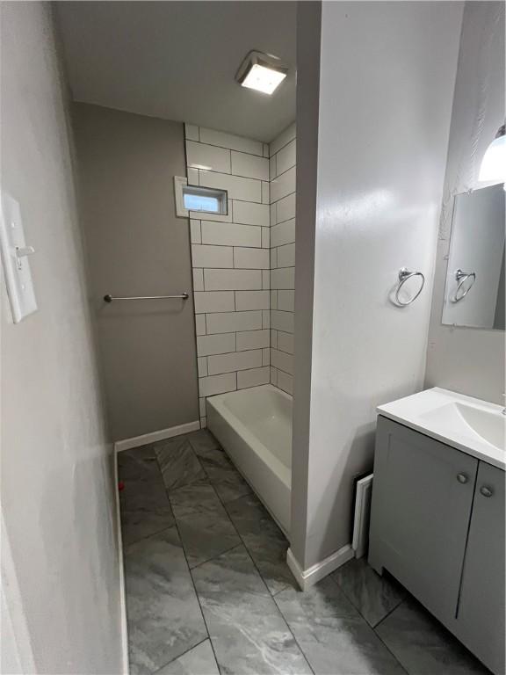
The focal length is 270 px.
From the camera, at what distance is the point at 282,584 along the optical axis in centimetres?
123

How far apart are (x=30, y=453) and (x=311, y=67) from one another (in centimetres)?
119

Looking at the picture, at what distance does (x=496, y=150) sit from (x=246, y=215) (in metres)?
1.63

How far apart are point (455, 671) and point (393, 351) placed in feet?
3.71

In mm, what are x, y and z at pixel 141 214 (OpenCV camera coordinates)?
(-803, -886, 1987)

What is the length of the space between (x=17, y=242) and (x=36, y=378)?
0.17m

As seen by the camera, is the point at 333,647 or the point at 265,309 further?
the point at 265,309

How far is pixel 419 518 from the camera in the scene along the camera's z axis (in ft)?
3.43

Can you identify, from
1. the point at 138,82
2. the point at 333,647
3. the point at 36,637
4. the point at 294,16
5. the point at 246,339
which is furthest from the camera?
the point at 246,339

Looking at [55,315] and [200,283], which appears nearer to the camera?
[55,315]

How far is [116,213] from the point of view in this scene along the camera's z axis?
192cm

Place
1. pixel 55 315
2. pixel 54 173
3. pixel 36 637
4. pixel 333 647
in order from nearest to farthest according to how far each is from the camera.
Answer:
pixel 36 637 → pixel 55 315 → pixel 54 173 → pixel 333 647

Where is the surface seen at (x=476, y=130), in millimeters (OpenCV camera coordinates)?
(930, -861, 1144)

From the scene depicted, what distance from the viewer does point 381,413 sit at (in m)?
1.13

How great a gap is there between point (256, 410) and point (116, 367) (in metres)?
1.24

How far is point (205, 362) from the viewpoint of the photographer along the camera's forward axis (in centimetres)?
239

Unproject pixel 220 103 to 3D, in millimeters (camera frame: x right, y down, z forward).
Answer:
(-208, -1519, 1783)

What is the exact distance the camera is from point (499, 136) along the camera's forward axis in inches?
41.4

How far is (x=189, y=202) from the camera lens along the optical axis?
2.16 meters

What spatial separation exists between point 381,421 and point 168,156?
2.20 meters

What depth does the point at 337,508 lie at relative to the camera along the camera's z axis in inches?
48.5

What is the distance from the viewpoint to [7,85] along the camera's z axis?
1.16 ft

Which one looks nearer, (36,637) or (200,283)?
(36,637)
